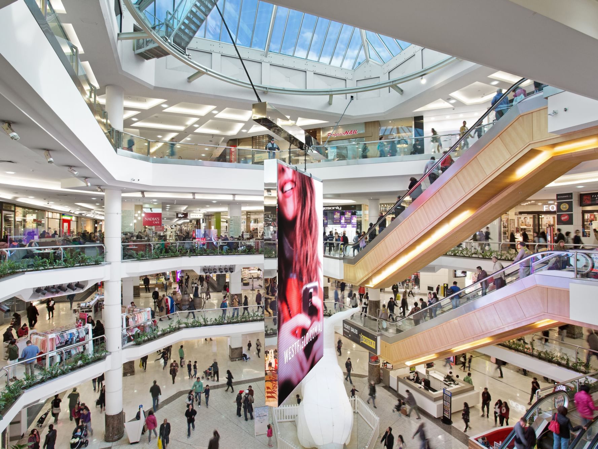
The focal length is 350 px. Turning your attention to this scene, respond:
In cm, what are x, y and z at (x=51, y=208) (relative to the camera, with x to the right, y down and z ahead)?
(-1775, -113, 2505)

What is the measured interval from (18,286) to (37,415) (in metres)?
7.37

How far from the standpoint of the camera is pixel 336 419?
9.89m

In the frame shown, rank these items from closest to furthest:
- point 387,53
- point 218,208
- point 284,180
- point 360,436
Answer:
point 284,180, point 360,436, point 387,53, point 218,208

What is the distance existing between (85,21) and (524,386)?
19.1 meters

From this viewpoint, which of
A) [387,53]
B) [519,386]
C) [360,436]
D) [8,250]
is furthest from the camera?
[387,53]

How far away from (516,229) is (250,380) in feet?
60.7

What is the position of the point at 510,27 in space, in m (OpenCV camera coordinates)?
(1.44, -1.34, 2.38)

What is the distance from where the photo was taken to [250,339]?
68.8ft

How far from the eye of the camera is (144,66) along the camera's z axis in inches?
480

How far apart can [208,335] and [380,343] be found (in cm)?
698

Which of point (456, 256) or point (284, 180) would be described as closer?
point (284, 180)

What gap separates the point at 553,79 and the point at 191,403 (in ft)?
43.2

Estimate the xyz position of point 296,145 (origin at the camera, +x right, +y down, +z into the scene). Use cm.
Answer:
(-4, -151, 666)

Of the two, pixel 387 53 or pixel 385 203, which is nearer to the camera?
pixel 387 53

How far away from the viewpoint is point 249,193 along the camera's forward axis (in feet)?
49.3

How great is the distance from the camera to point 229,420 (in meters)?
12.5

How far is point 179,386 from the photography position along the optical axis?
14883 millimetres

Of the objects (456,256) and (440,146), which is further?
(456,256)

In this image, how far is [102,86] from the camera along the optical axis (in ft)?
40.3

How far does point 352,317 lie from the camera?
15.1m

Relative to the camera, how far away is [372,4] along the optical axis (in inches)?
86.3

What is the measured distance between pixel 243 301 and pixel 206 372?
5.97 m
